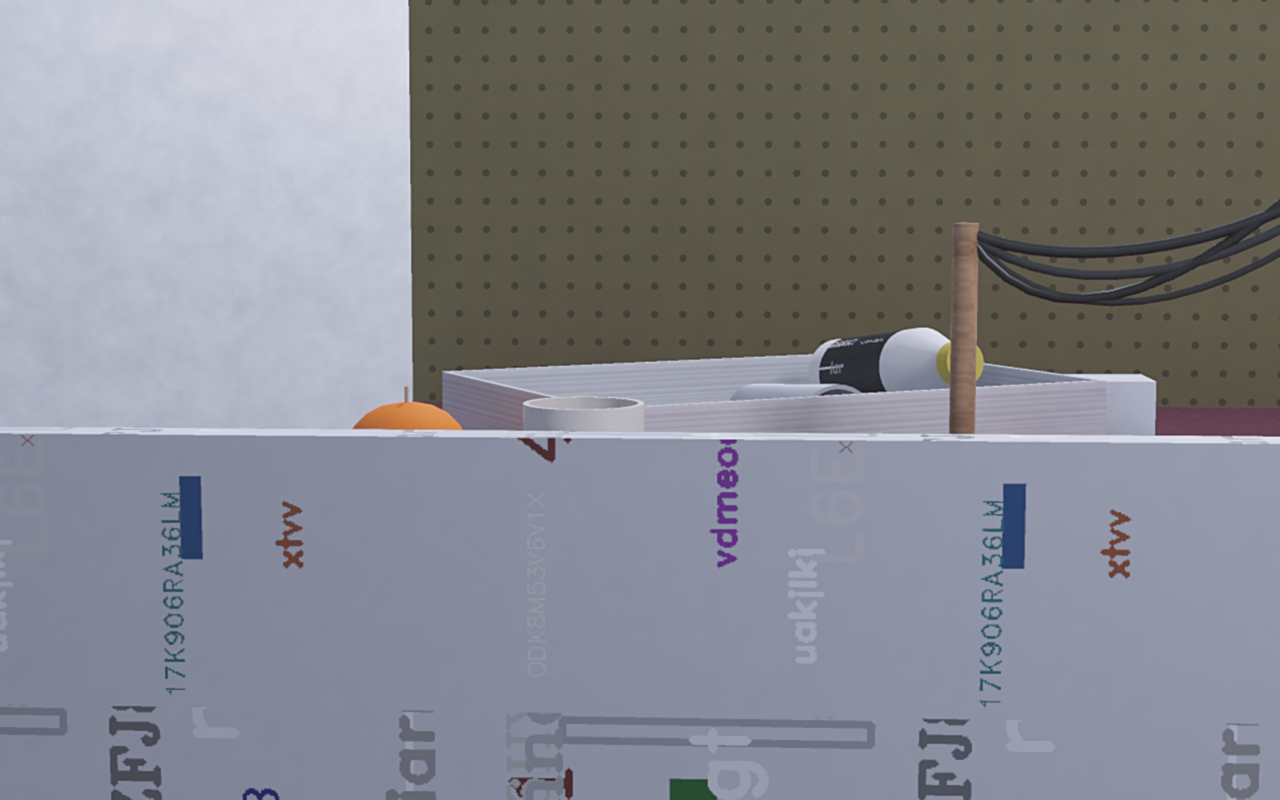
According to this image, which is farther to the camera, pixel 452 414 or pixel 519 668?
pixel 452 414

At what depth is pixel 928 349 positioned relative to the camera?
1.456 meters

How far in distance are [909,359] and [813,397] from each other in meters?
0.141

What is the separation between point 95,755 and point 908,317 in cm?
124.0

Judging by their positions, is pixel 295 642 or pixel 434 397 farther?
pixel 434 397

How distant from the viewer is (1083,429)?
1.445 metres

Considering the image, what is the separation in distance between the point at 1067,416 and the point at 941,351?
0.095m

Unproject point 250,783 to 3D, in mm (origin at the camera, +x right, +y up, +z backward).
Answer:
(-151, -148, -826)

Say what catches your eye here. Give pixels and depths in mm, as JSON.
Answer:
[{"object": "bottle", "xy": [887, 362], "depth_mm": 1475}]

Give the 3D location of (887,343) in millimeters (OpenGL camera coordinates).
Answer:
(172, 39, -1486)

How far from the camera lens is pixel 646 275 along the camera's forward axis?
197.2cm

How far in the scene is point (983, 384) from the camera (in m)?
1.569

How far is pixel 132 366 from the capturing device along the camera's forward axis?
3.556m

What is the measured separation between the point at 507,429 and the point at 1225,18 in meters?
0.872

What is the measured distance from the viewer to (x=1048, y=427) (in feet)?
4.697

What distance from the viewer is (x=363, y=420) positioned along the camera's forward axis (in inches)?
51.97

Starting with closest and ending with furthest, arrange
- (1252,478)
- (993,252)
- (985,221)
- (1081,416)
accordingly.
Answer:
(1252,478), (993,252), (1081,416), (985,221)

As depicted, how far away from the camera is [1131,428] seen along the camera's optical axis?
1588mm
